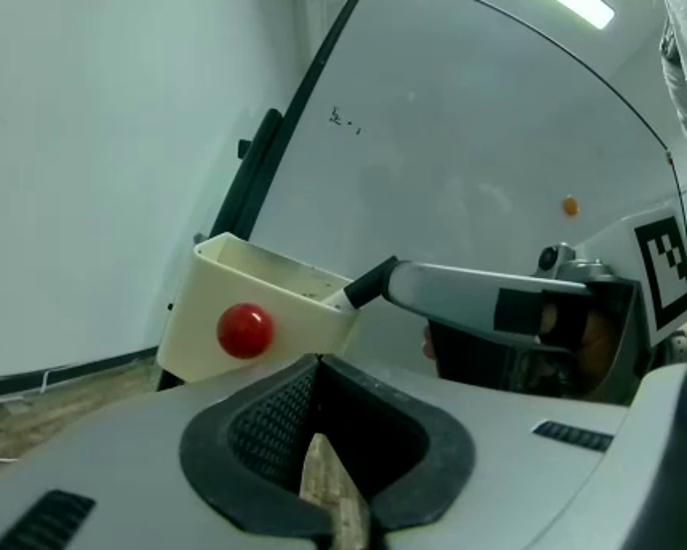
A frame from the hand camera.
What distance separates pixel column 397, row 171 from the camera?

27.5cm

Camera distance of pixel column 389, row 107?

28.1cm

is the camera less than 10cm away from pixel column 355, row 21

no

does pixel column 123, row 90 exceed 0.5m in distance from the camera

yes

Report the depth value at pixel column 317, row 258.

25.3cm

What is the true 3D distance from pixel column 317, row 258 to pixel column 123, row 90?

134.4cm

